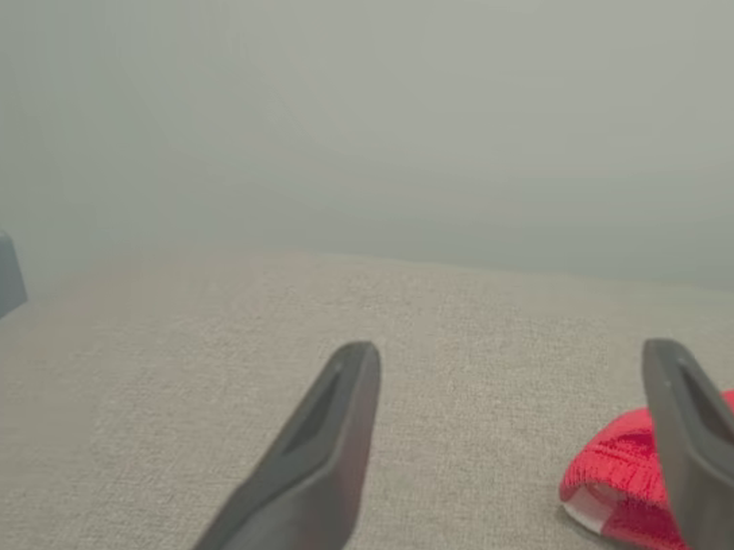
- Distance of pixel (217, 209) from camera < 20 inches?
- no
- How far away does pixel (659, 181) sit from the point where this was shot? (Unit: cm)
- 68.9 centimetres
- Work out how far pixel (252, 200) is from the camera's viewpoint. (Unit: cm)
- 79.6 centimetres
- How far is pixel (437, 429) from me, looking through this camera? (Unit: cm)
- 29.7 centimetres
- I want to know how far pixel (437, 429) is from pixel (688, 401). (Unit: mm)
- 223 millimetres
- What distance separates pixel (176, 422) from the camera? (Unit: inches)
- 12.5 inches
